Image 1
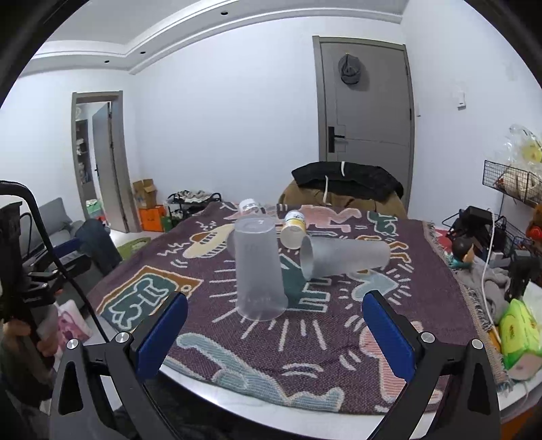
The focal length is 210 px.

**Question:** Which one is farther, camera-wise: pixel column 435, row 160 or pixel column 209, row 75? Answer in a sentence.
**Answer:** Of the pair pixel column 435, row 160 and pixel column 209, row 75, the one farther out is pixel column 209, row 75.

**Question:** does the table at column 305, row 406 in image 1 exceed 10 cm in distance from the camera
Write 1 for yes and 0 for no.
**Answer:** 1

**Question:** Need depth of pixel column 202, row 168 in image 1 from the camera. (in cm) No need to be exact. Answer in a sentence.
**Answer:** Looking through the camera, pixel column 202, row 168 in image 1 is about 214 cm away.

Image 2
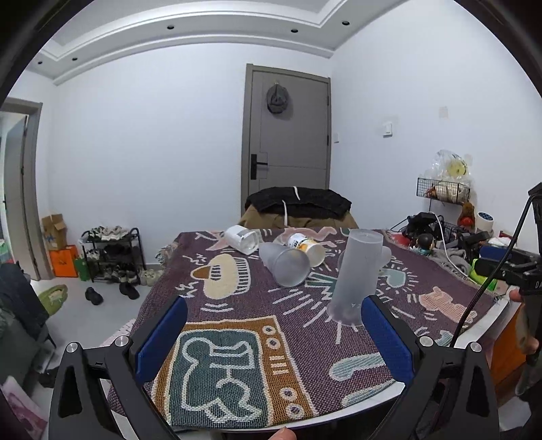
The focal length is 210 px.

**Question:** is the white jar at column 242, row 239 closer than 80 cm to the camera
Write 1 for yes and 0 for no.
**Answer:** 1

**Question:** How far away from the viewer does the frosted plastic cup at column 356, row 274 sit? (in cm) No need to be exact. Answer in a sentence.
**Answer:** The frosted plastic cup at column 356, row 274 has a depth from the camera of 30 cm.

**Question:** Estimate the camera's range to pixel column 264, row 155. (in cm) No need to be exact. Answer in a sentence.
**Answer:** The range from the camera to pixel column 264, row 155 is 183 cm.

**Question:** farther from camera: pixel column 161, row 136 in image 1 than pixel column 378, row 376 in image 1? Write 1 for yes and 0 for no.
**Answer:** 1

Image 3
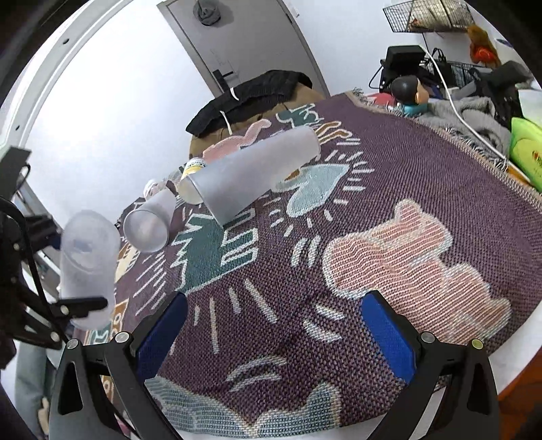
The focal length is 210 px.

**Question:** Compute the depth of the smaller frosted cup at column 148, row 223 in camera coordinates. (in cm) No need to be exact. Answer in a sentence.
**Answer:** Relative to the camera, the smaller frosted cup at column 148, row 223 sits at a depth of 31 cm.

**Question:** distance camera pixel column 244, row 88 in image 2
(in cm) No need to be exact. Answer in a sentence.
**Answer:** From the look of it, pixel column 244, row 88 in image 2 is 159 cm from the camera.

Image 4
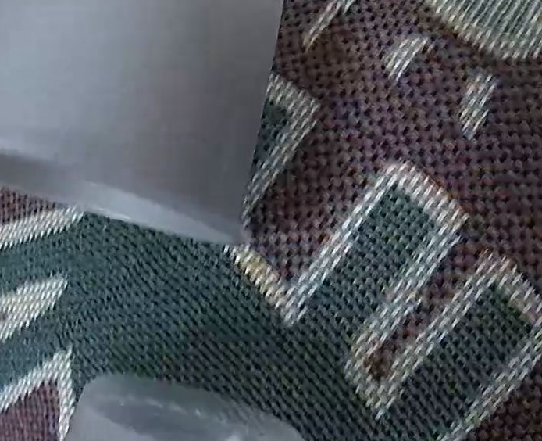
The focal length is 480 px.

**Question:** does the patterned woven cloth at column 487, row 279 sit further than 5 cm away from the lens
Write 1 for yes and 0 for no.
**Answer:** 1

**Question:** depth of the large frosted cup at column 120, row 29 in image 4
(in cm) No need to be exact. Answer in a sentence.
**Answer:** Looking through the camera, the large frosted cup at column 120, row 29 in image 4 is about 7 cm away.

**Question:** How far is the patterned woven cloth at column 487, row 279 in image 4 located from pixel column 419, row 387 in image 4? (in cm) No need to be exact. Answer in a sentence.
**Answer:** The segment joining the patterned woven cloth at column 487, row 279 in image 4 and pixel column 419, row 387 in image 4 has a length of 3 cm.

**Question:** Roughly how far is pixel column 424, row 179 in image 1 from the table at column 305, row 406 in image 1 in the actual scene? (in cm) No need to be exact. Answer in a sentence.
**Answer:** The segment joining pixel column 424, row 179 in image 1 and the table at column 305, row 406 in image 1 has a length of 172 cm.

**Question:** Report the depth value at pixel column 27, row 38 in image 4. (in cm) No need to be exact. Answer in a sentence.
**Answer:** The estimated depth of pixel column 27, row 38 in image 4 from the camera is 6 cm.

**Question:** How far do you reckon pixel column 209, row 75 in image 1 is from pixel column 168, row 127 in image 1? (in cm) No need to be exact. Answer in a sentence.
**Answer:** A string stretched from pixel column 209, row 75 in image 1 to pixel column 168, row 127 in image 1 would measure 79 cm.

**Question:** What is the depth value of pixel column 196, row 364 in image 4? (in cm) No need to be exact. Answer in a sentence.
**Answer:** The z-distance from the camera to pixel column 196, row 364 in image 4 is 13 cm.

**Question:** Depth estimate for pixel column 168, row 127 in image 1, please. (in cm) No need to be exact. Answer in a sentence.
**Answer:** The distance from the camera to pixel column 168, row 127 in image 1 is 202 cm.

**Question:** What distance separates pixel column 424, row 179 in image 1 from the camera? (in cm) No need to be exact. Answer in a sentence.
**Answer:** Pixel column 424, row 179 in image 1 lies at roughly 129 cm from the camera.

